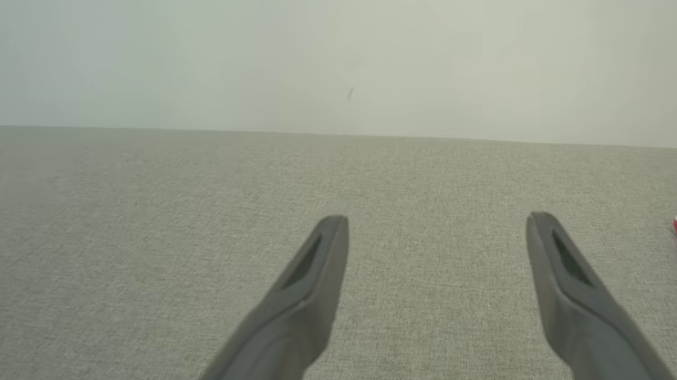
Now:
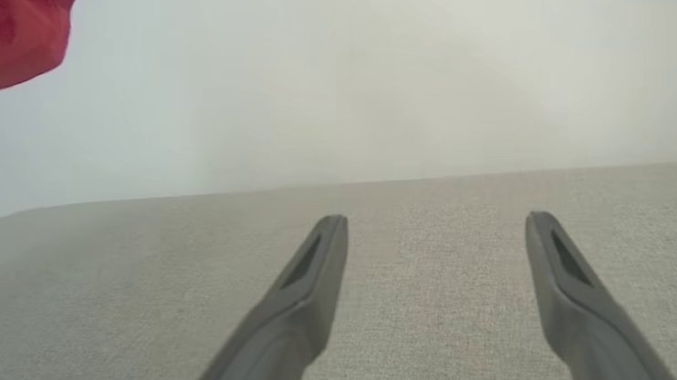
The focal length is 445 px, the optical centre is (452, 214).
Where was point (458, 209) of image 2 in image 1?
[373, 161]
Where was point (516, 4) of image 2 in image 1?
out of view
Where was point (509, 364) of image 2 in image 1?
[390, 289]
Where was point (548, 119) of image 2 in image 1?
[477, 94]
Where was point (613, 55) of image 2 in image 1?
[541, 40]
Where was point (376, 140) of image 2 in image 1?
[308, 95]
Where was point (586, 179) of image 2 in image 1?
[497, 148]
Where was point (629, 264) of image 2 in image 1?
[513, 219]
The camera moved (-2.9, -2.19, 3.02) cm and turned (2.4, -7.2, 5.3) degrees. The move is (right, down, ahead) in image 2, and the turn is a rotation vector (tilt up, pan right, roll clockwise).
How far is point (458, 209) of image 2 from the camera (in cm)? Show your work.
Same point in image 1: (373, 161)
Lens distortion: small
With the camera's turn undone = (373, 161) rotated by (-2.4, 7.2, -5.3) degrees = (426, 185)
Disparity in x = 426 − 458 = -32 px
Pixels from centre = 426 − 452 = -26 px
Depth = (focal length × move right − pixels from centre × move ahead) ÷ disparity = (445 × (-2.9) − (-26) × 3.02) ÷ (-32) = (-1290.5 − (-78.52)) ÷ (-32) = -1211.98 ÷ (-32) = 37.9 cm
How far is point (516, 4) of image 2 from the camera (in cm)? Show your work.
Same point in image 1: out of view, so can't triangulate
Depth by eye ≈ 53.1 cm
